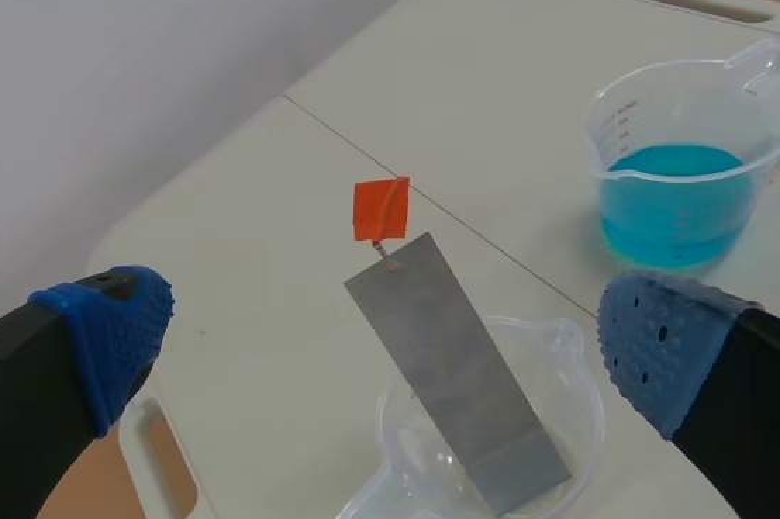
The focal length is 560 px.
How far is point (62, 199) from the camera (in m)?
0.66
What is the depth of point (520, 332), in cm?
24.6
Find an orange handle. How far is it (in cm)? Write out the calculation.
Pixel: (382, 210)
Endpoints: (354, 213), (407, 213)
Size in the image = 407 - 354 = 53 px
Physical size: about 2.1 cm
Depth = focal length * physical size / size in the image = 560 * 2.1 / 53 = 22.2 cm
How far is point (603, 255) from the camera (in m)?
0.34
